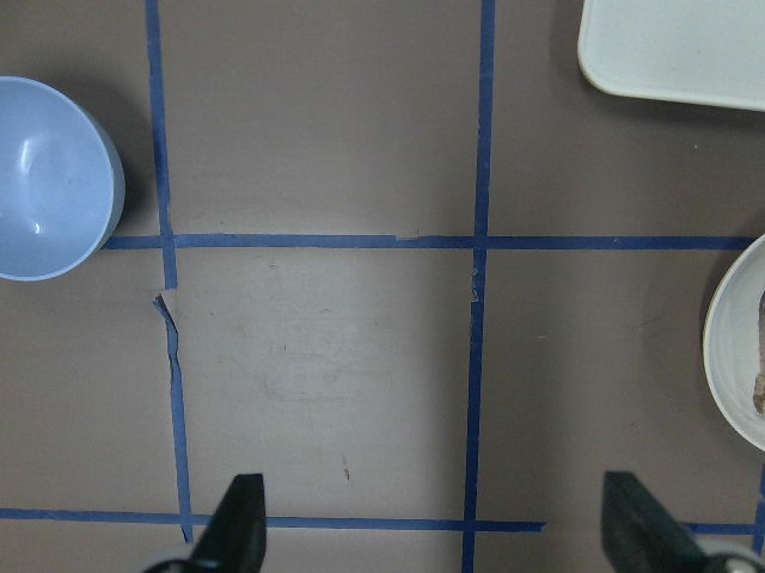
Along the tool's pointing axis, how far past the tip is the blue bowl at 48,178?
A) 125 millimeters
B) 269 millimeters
B)
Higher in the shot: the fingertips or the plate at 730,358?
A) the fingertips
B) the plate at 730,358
B)
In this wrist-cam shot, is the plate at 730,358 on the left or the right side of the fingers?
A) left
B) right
B)
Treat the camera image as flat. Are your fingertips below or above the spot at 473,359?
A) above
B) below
B)
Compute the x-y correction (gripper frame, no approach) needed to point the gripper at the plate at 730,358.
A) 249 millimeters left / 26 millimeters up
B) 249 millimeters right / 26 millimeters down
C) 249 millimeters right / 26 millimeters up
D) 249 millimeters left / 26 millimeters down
B)
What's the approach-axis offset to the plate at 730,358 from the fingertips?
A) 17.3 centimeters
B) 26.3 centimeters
B)
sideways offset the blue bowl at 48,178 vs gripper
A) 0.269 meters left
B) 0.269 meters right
A)
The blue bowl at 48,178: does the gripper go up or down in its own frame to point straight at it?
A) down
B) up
B)
